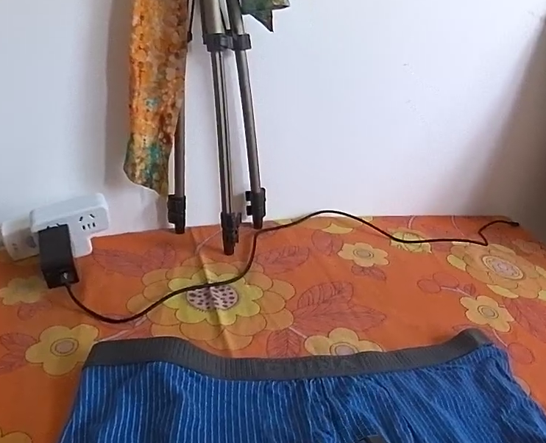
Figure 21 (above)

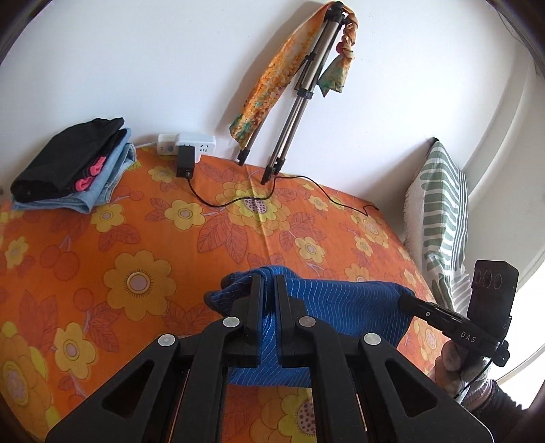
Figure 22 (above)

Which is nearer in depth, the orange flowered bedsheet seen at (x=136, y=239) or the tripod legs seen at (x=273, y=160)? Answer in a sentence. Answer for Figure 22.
Measured from the camera, the closer of the orange flowered bedsheet seen at (x=136, y=239) and the tripod legs seen at (x=273, y=160) is the orange flowered bedsheet.

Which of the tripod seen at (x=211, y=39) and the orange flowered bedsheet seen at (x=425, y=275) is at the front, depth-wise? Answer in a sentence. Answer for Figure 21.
Measured from the camera, the closer of the tripod seen at (x=211, y=39) and the orange flowered bedsheet seen at (x=425, y=275) is the tripod.

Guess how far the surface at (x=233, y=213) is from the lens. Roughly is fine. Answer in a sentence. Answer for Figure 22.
The distance from the camera to the surface at (x=233, y=213) comes out to 41cm.

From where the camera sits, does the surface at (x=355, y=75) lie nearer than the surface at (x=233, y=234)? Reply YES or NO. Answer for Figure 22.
NO

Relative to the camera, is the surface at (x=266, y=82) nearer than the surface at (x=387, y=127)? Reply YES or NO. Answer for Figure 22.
YES

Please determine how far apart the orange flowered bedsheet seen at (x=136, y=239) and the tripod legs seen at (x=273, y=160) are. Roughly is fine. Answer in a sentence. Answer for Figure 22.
The actual distance between the orange flowered bedsheet seen at (x=136, y=239) and the tripod legs seen at (x=273, y=160) is close to 35cm.

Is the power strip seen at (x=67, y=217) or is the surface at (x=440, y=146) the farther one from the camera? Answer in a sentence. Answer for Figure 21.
Between the power strip seen at (x=67, y=217) and the surface at (x=440, y=146), the greater distance from the camera belongs to the surface at (x=440, y=146).

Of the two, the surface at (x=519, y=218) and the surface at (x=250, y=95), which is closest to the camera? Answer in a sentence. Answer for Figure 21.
Of the surface at (x=519, y=218) and the surface at (x=250, y=95), the lower depth value goes to the surface at (x=250, y=95).

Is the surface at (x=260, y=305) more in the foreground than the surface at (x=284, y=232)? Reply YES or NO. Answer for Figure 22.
YES

